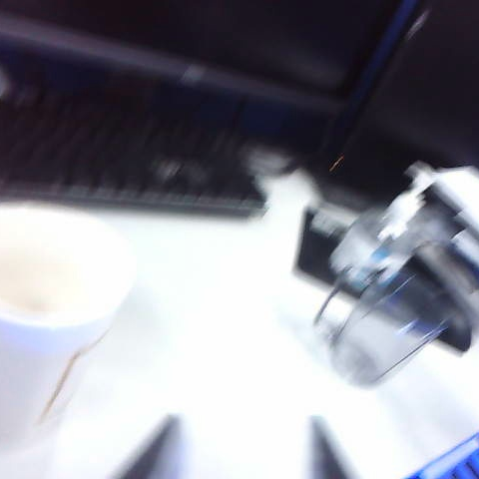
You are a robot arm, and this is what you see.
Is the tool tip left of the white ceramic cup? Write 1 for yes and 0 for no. 0
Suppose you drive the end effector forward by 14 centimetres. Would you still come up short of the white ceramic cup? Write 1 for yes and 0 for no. 0
